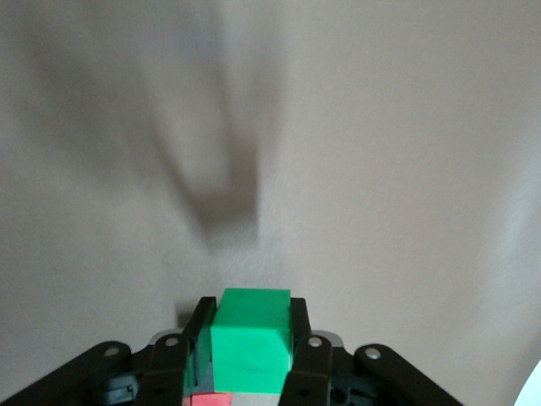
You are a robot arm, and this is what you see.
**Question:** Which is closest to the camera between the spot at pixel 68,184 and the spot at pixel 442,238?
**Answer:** Between the spot at pixel 68,184 and the spot at pixel 442,238, the one more in the foreground is the spot at pixel 68,184.

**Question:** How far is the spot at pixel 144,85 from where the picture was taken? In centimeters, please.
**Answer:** From the viewpoint of this photo, the spot at pixel 144,85 is 17 centimeters away.

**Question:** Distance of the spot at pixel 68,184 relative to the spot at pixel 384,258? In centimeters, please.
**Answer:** The Euclidean distance from the spot at pixel 384,258 to the spot at pixel 68,184 measures 22 centimeters.

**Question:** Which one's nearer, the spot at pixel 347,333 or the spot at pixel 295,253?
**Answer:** Out of the spot at pixel 347,333 and the spot at pixel 295,253, closest to the camera is the spot at pixel 295,253.

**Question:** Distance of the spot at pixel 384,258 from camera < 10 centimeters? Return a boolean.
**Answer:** false

